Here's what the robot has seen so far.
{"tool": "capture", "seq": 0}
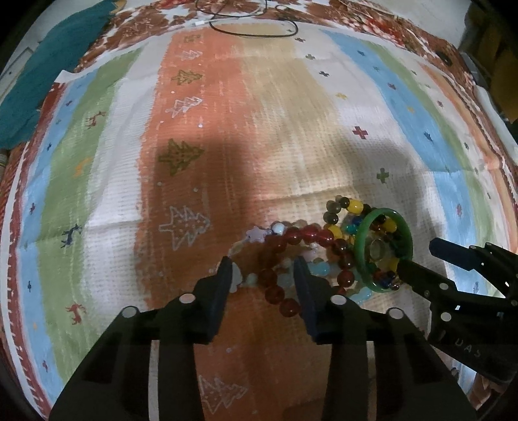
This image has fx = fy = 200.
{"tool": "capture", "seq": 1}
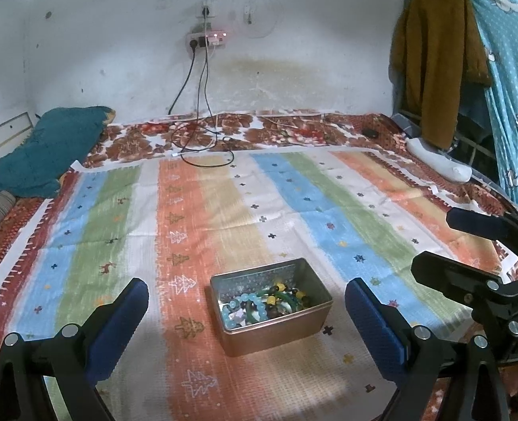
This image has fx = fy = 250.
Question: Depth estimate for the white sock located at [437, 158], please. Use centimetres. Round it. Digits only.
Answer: 91

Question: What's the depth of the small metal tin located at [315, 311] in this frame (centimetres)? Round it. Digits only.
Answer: 27

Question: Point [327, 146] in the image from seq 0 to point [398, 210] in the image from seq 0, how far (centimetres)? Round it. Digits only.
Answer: 9

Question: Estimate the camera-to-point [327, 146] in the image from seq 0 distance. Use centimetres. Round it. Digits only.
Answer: 18

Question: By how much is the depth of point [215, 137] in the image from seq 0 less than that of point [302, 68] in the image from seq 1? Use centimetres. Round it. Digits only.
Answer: 90

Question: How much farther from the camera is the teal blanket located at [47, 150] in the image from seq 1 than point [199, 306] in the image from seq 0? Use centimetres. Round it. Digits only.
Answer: 51

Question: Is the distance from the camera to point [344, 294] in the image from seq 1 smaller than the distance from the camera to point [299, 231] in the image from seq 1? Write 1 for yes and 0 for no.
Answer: 1

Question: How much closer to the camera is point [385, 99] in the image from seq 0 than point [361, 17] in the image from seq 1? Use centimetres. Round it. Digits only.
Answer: 73

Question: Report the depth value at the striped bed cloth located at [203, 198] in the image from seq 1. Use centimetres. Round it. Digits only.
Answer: 59

